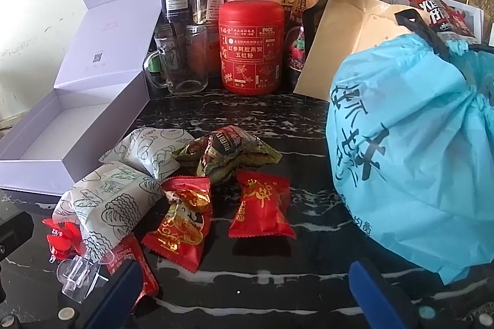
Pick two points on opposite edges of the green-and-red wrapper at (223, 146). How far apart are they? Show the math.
Real span ≈ 4.4 cm
Opposite edges: (218, 129), (233, 172)
Span in the image = √((233 − 218)² + (172 − 129)²) = 46 px
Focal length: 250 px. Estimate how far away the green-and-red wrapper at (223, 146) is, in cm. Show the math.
Distance from the camera = focal length × real span / span in the image = 250 × 4.4 / 46 = 23.9 cm
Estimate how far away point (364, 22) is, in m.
0.27
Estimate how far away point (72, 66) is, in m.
0.35
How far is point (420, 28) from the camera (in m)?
0.13
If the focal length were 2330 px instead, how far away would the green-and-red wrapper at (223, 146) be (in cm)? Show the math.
Distance from the camera = focal length × real span / span in the image = 2330 × 4.4 / 46 = 222.9 cm
